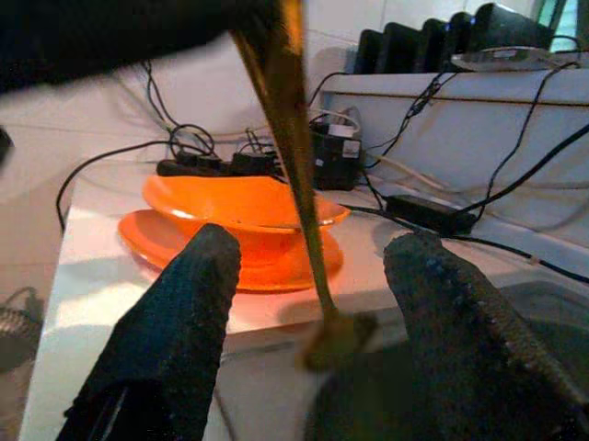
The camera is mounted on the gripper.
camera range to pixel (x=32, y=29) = 8 cm
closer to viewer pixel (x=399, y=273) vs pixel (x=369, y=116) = pixel (x=399, y=273)
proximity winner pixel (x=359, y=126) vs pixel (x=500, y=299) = pixel (x=500, y=299)
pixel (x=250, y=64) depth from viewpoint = 10 cm
